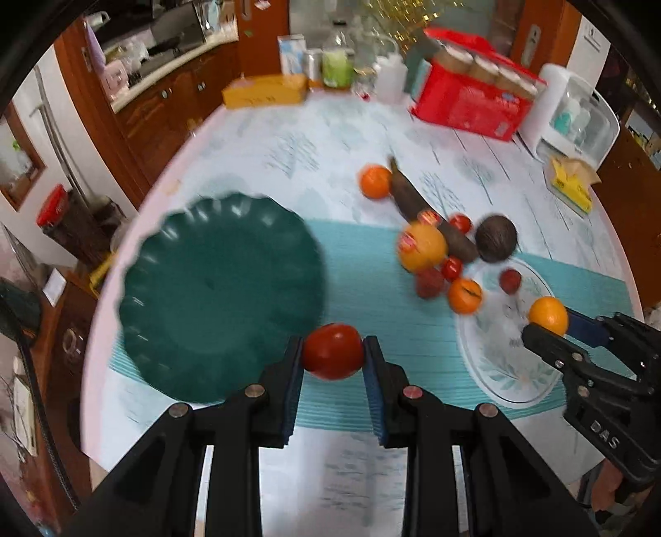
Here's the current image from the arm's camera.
1. What's the spatial distance between the point at x=307, y=365 and the green plate at x=215, y=289 (m)? Just the number.
0.184
2. Which one's nearer, the desk at x=314, y=136 or the green plate at x=215, y=289?
green plate
3. Depth reading at the red tomato at x=333, y=351 (m)? Just the number.
0.104
4. I want to know how far the point at x=205, y=219 is from the camera. Report lengths in m. Just the number.
0.284
